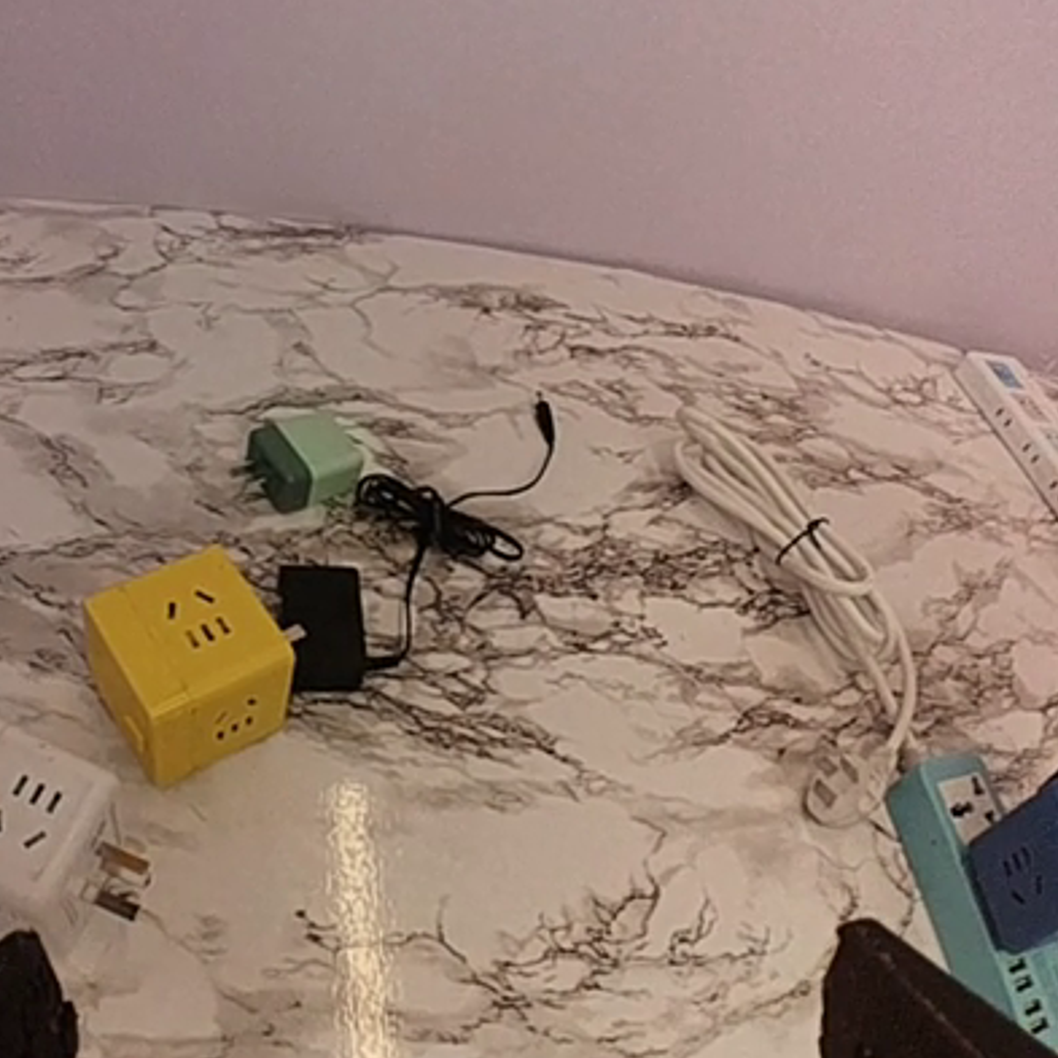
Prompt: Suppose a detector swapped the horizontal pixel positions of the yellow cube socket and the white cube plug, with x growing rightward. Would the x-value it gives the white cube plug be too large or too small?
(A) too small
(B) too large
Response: B

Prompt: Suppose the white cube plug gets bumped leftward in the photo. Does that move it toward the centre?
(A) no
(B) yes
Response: A

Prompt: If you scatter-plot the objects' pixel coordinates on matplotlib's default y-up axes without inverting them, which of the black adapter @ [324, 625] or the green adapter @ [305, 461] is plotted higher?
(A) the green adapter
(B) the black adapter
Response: B

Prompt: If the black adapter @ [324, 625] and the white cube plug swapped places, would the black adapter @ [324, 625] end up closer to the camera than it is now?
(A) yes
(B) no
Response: A

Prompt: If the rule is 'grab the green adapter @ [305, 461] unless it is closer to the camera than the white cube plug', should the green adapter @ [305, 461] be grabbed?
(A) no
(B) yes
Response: B

